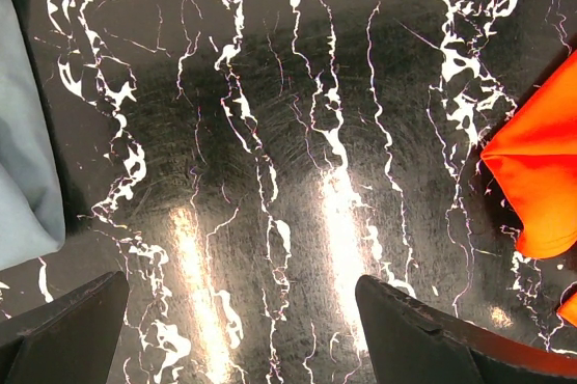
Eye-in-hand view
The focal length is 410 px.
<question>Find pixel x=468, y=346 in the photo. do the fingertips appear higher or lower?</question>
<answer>higher</answer>
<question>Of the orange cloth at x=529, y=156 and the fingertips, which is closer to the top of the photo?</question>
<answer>the orange cloth at x=529, y=156</answer>
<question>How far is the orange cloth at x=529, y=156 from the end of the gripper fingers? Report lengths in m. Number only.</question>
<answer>0.256</answer>
